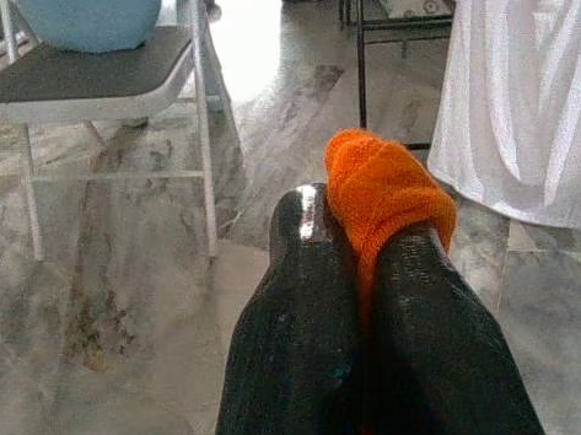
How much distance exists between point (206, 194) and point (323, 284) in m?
1.059

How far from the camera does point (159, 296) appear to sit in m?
1.087

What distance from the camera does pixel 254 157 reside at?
54.99 inches

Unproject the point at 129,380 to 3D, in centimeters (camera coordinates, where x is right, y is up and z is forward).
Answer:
(-30.0, -30.3, 96.1)

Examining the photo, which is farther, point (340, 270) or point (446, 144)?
point (446, 144)

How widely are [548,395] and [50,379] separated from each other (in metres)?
0.910

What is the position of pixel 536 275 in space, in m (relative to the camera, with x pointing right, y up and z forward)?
(0.520, -0.124, 1.031)

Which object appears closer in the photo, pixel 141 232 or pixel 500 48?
pixel 500 48

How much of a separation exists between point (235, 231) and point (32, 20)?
62.0 centimetres

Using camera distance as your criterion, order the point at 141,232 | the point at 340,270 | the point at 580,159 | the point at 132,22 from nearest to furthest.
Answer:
1. the point at 340,270
2. the point at 580,159
3. the point at 132,22
4. the point at 141,232

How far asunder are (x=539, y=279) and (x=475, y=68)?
0.467 metres

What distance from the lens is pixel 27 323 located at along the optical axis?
3.512 ft

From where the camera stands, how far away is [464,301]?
63mm

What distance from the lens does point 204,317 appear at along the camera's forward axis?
1.039m

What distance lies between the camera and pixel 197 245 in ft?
3.871

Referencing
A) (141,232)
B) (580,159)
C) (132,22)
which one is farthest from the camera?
(141,232)

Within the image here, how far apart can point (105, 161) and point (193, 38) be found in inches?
22.36

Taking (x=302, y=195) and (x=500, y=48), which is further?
(x=500, y=48)

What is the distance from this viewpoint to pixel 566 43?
2.434 feet

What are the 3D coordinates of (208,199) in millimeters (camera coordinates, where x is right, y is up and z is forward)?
(-181, 41, 1109)

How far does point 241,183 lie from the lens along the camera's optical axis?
132.4cm

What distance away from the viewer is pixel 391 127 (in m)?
1.447

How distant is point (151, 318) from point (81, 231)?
348 millimetres
